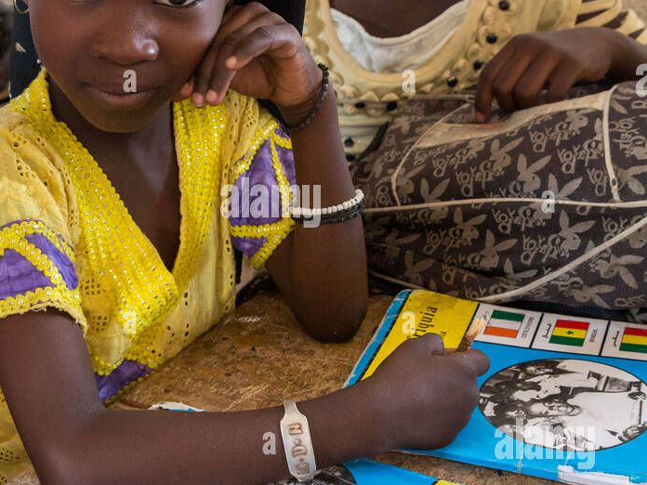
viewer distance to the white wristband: 27.1 in.
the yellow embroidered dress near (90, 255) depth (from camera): 31.3 in.
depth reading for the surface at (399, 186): 36.1 in.
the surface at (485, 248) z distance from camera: 34.4 in.
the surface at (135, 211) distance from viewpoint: 32.3 in.
